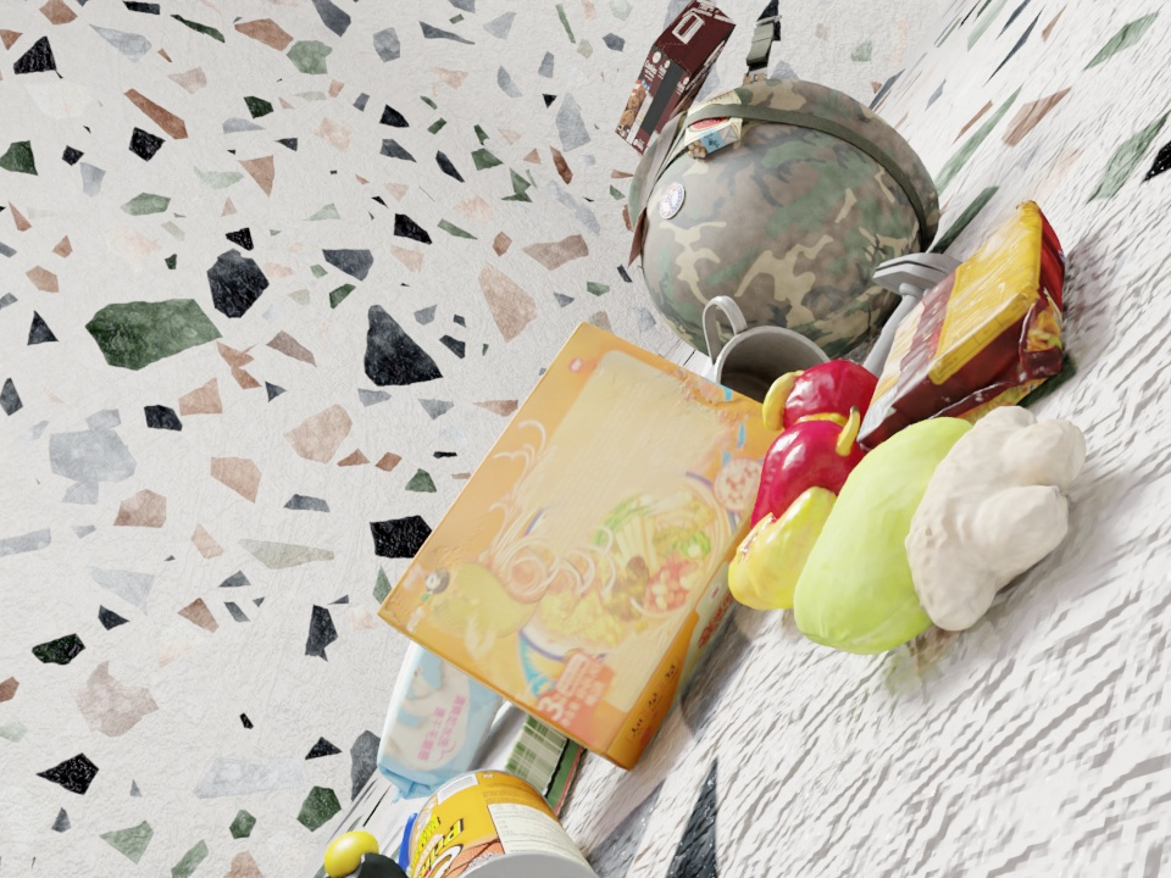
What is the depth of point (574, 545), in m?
0.562
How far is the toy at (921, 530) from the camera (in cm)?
35.6
